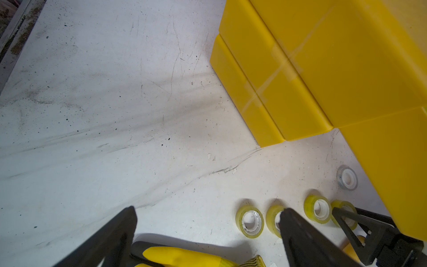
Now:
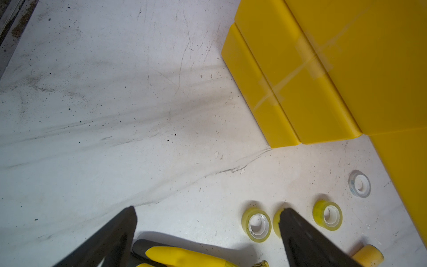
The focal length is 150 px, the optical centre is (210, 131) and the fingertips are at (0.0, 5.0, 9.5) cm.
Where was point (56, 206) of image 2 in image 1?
[54, 213]
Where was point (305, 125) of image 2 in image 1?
[286, 123]
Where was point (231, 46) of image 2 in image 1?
[218, 55]
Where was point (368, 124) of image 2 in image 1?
[337, 118]
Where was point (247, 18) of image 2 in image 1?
[229, 28]
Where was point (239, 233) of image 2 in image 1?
[234, 231]
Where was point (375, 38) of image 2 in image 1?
[332, 45]
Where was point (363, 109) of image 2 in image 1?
[331, 105]
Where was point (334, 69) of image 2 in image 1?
[304, 71]
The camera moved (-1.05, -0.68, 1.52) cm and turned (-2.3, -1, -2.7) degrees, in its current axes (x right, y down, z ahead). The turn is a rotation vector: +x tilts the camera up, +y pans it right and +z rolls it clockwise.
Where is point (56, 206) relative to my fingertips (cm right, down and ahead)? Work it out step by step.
In image 1: (54, 213)
Lens distortion: small
Corrected for the turn = (54, 213) rotated by (2.3, 1, 2.7) degrees = (59, 197)
Shift in y = 197 - 206 = -9 px, too small to triangulate
Depth ≈ 21.1 cm
Right of the camera ≈ -21.7 cm
Down from the camera ≈ 9.9 cm
From the fingertips = (right, down, depth) - fingertips = (-21.7, 9.9, 21.1) - (0.0, 5.0, 9.5) = (-21.7, 4.9, 11.6) cm
Between the fingers? no
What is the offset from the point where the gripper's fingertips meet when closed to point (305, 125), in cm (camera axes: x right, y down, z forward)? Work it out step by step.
In image 1: (286, 123)
Lens distortion: small
Corrected for the turn = (286, 123) rotated by (2.3, 1, 2.7) degrees = (290, 121)
Shift in x = 290 - 305 = -15 px
Pixels from centre = 290 - 210 = 80 px
Depth = (focal length × move right - pixels from centre × move ahead) / shift = (150 × (-1.05) - 80 × 1.52) / (-15) = (-157.5 - 121.6) / (-15) = -279.1 / (-15) = 18.6 cm
Right of the camera = (x - centre x) × depth / focal length = (305 - 210) × 18.6 / 150 = 11.8 cm
Down from the camera = (y - centre y) × depth / focal length = (125 - 131) × 18.6 / 150 = -0.7 cm
From the fingertips = (right, down, depth) - fingertips = (11.8, -0.7, 18.6) - (0.0, 5.0, 9.5) = (11.8, -5.7, 9.1) cm
Between the fingers? no
